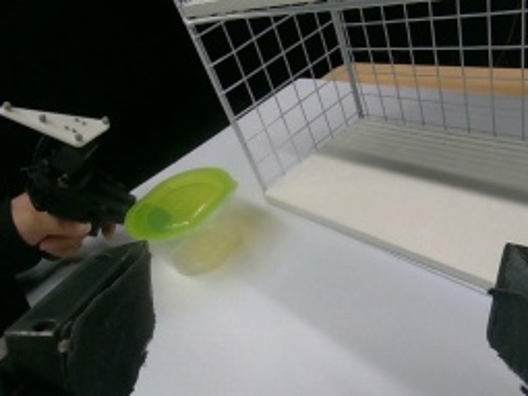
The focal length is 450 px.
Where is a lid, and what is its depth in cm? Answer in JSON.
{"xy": [185, 200], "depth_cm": 42.7}
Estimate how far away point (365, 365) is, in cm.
28.8
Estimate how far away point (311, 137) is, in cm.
54.4
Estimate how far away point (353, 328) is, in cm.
31.4
